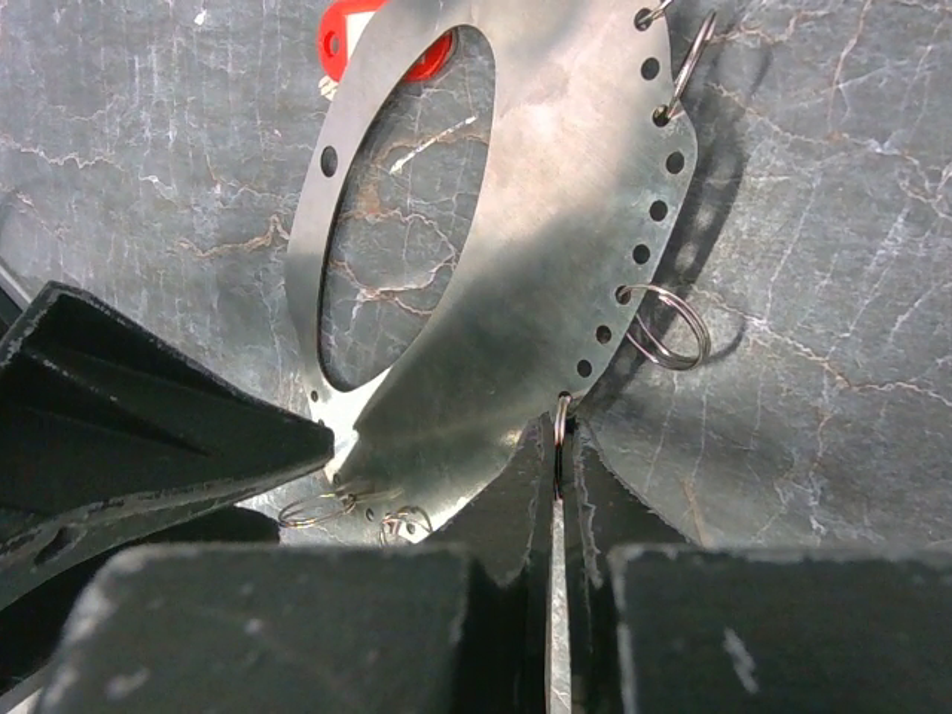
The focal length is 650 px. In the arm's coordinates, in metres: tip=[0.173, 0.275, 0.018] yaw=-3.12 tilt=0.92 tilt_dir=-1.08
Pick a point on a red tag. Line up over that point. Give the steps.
Red tag: pixel (336, 51)
Where the gripper would land: (586, 422)
Gap right in the picture ≈ -0.083 m
Gap up in the picture ≈ 0.104 m
Picture right, in the arm's axes = (cos(yaw), sin(yaw)) = (cos(-3.12), sin(-3.12)) = (-1.000, -0.022)
Picture up, in the arm's axes = (-sin(yaw), cos(yaw)) = (0.022, -1.000)
Move = gap right · picture right + gap up · picture up = -0.083 · (-1.000, -0.022) + 0.104 · (0.022, -1.000) = (0.085, -0.102) m
Target = tip + move = (0.173, 0.275) + (0.085, -0.102) = (0.258, 0.173) m
Length of the move = √(0.085² + (-0.102)²) = 0.133 m
Lined up to begin with (within 0.02 m)? 0.133 ≥ 0.02, so no
